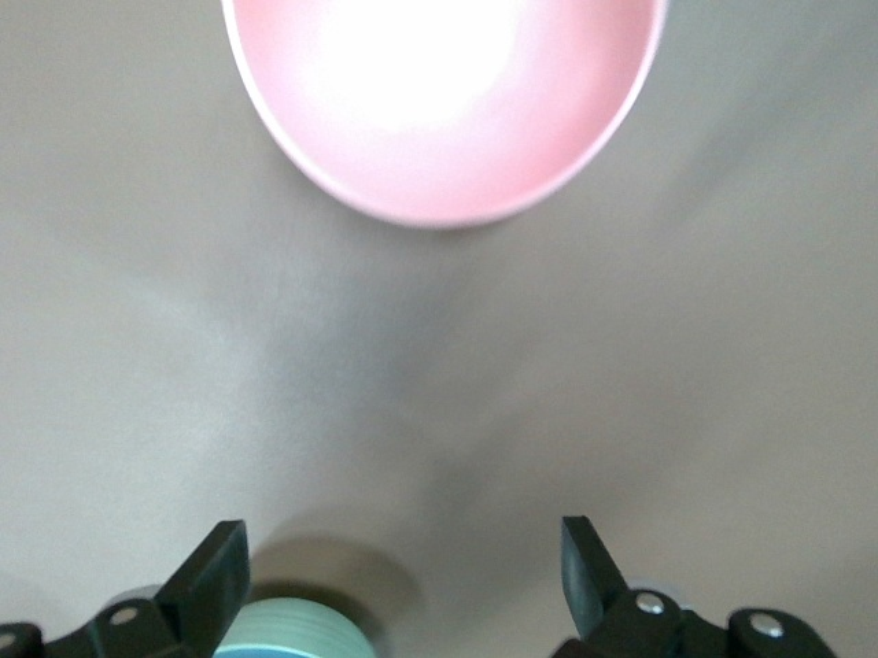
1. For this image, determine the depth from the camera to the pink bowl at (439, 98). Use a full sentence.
The z-distance from the camera to the pink bowl is 21.6 centimetres.
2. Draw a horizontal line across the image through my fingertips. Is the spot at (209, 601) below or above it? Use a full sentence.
In the image, the spot at (209, 601) is below the fingertips.
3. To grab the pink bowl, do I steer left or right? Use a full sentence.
Aligning the TCP with the pink bowl requires a shift to the right.
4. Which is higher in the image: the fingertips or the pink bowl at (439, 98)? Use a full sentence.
The pink bowl at (439, 98) is higher in the image.
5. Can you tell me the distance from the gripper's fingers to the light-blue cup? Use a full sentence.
The light-blue cup is located 20.6 centimetres from the end effector's fingertips.
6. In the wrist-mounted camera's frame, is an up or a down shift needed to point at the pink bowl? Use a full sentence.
Going by the hand-eye camera, the hand must shift toward the pink bowl up.
